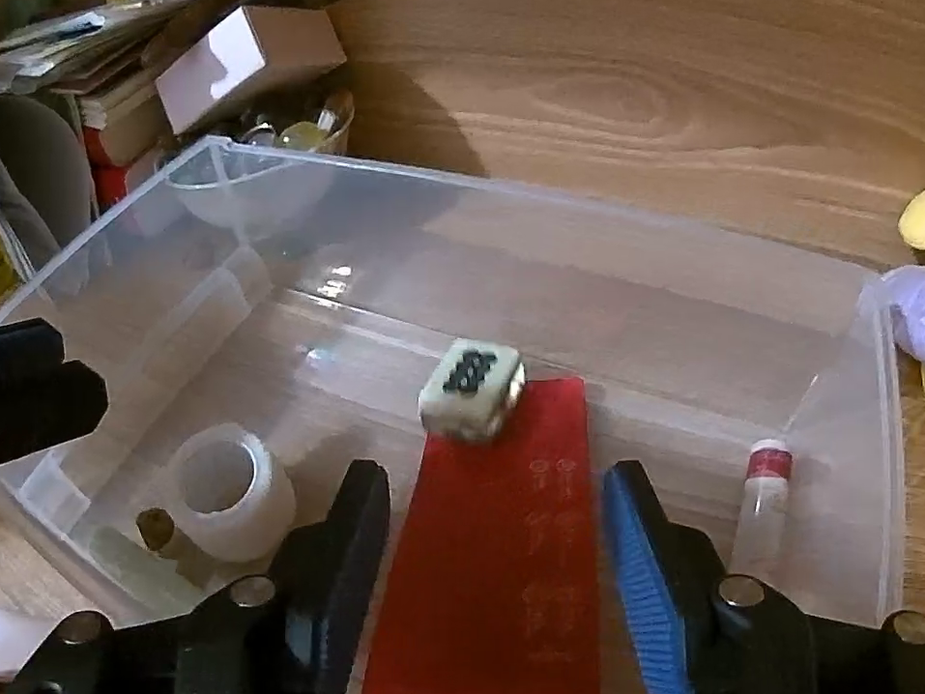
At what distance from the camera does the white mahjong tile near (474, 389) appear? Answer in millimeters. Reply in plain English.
The white mahjong tile near (474, 389) sits 198 mm from the camera.
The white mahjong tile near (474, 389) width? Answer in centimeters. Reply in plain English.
The white mahjong tile near (474, 389) is approximately 3.1 cm in width.
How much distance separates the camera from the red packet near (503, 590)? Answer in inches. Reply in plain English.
The estimated depth of the red packet near (503, 590) from the camera is 5.6 in.
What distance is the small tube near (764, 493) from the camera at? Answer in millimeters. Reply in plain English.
The depth of the small tube near (764, 493) is 167 mm.
